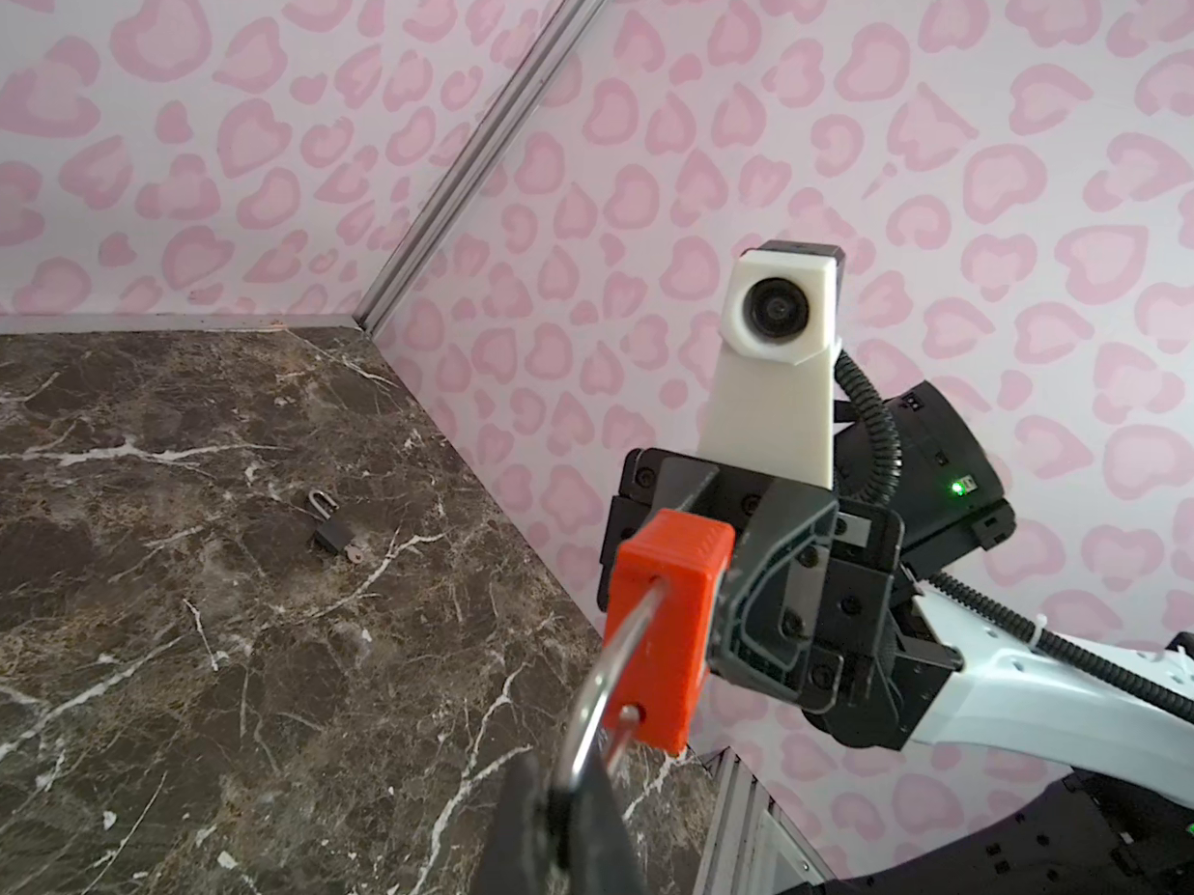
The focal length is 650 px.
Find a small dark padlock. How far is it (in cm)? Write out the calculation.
Position in the image: (335, 536)
Edge pixels: (308, 494), (347, 558)
Span in pixels = √((347 - 308)² + (558 - 494)²) = 75 px
True span ≈ 6.8 cm
Distance = focal length × true span / span in pixels = 650 × 6.8 / 75 = 58.9 cm
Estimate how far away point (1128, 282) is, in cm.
61.7
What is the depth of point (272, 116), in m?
0.59
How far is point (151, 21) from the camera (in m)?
0.46
